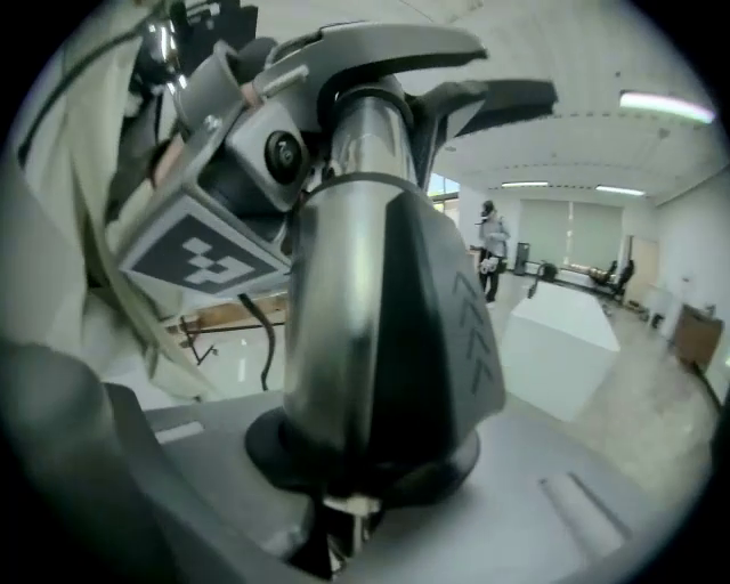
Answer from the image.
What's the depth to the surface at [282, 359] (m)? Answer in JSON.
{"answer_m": 1.39}
